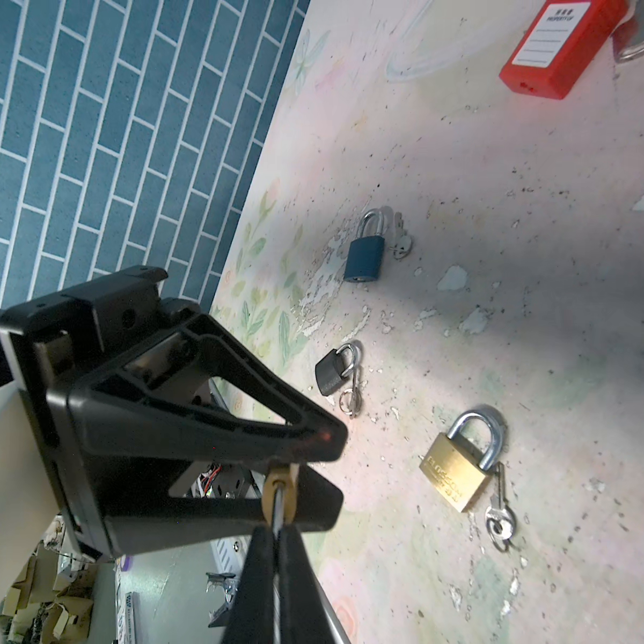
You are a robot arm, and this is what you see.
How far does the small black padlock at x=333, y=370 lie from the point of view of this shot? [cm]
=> ~32.4 cm
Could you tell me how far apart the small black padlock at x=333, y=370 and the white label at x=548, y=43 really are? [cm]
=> ~24.3 cm
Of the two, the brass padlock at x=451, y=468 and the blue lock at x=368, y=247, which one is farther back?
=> The blue lock
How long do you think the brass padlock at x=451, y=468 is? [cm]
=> ~5.5 cm
